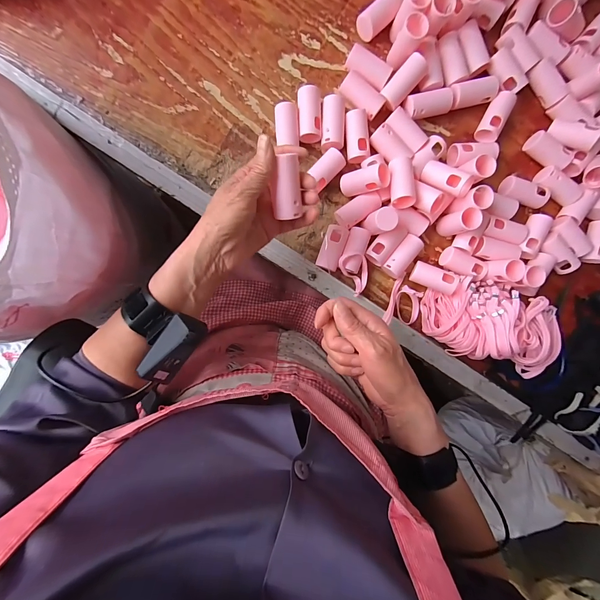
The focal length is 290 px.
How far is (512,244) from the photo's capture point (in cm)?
44.0

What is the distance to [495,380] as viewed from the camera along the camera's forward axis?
0.478 metres

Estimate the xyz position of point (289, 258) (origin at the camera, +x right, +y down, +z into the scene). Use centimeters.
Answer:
(-1.5, -5.8, 40.7)

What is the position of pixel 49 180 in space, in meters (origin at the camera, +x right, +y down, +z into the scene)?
(-0.223, -0.106, 0.257)

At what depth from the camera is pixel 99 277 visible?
0.360 meters

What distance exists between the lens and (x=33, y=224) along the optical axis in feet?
0.782

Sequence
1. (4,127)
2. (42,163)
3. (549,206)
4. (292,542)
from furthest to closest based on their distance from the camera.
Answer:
(549,206)
(42,163)
(4,127)
(292,542)

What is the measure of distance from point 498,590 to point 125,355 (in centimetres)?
39.7

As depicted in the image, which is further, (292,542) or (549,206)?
(549,206)

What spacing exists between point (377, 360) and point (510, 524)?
918mm

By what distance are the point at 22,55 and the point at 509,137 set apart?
686mm

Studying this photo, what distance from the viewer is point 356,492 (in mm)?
193

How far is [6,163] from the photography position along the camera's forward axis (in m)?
0.209

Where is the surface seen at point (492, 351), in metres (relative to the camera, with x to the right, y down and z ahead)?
(0.270, 0.072, 0.405)

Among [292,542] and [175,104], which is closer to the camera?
[292,542]

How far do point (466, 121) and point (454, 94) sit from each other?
54 millimetres

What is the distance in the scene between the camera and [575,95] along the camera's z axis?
0.418 meters

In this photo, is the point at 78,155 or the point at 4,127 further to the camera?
the point at 78,155

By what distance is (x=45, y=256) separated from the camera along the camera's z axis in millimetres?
262

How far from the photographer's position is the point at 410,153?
40.4 cm

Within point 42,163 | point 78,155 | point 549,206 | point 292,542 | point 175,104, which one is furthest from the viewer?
point 549,206

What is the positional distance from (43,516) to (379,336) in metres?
0.258

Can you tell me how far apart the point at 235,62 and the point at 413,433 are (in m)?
0.514
